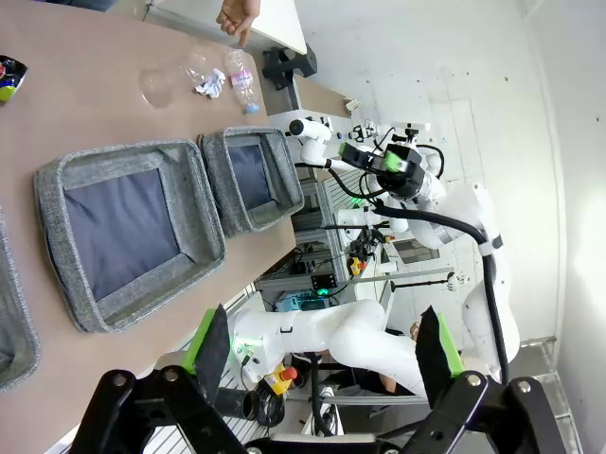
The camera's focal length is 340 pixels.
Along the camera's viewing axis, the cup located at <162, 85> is 22.7 in out.
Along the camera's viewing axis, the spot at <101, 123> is 17.6 in out.
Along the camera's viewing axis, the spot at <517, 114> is 87.0 in out.
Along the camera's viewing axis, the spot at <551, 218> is 91.8 in out.
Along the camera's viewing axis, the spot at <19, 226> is 12.3 in out.
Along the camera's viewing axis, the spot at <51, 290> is 13.7 in out.
